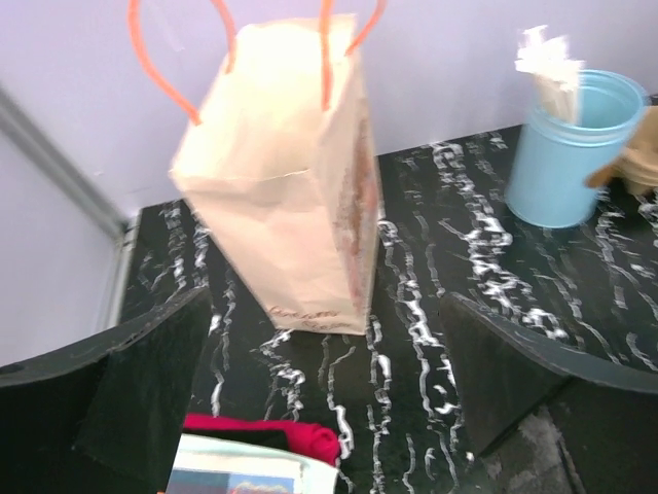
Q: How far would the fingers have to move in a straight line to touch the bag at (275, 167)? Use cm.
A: 37.6 centimetres
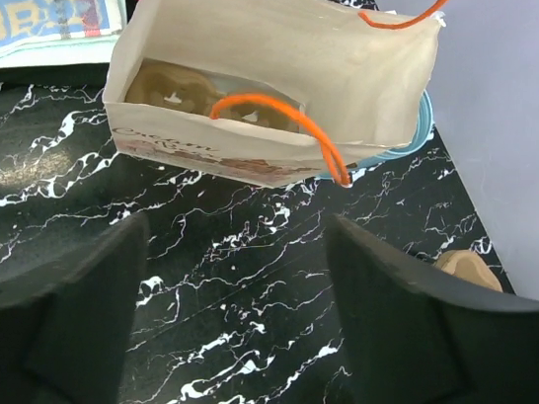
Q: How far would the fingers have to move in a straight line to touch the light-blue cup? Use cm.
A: 37.3 centimetres
